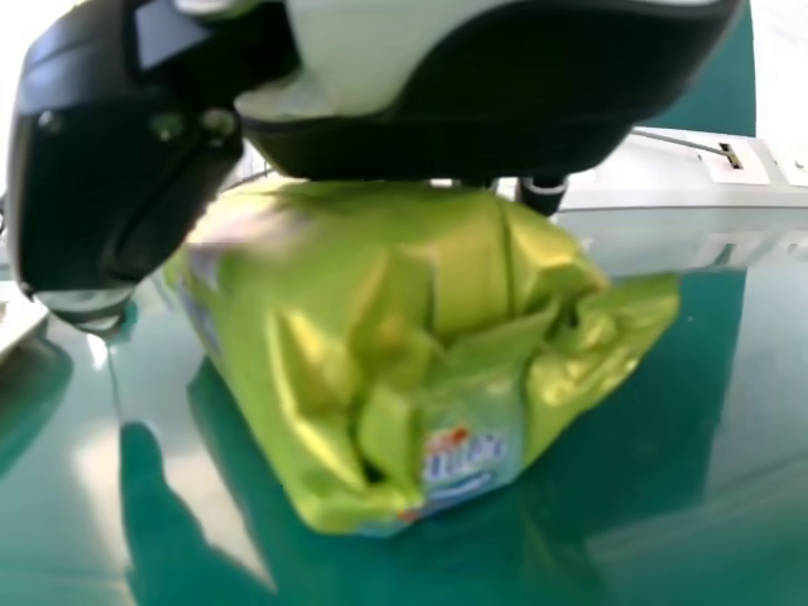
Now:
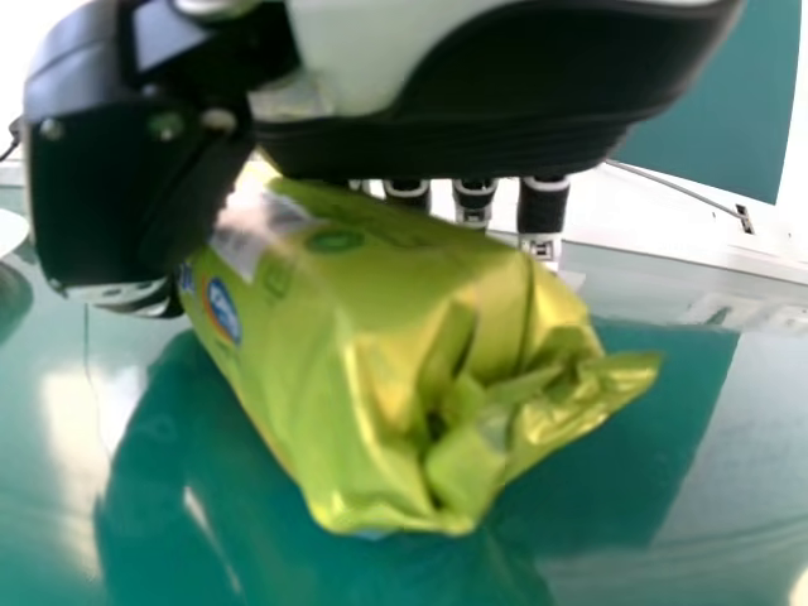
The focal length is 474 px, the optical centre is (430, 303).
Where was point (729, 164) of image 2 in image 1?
[704, 105]
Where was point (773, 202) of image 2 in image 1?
[754, 135]
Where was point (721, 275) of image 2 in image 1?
[718, 214]
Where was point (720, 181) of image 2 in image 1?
[697, 124]
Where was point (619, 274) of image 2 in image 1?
[621, 231]
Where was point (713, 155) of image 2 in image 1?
[688, 100]
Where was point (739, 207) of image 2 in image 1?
[722, 145]
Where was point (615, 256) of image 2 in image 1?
[613, 215]
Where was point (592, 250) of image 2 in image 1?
[590, 213]
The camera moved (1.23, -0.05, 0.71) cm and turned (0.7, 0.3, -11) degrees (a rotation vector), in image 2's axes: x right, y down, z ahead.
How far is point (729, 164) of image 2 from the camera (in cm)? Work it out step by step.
In image 1: (704, 105)
Lens distortion: too large to triangulate
Depth: about 56.3 cm
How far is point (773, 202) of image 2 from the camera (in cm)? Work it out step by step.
In image 1: (754, 135)
Lens distortion: too large to triangulate
Depth: about 58.8 cm
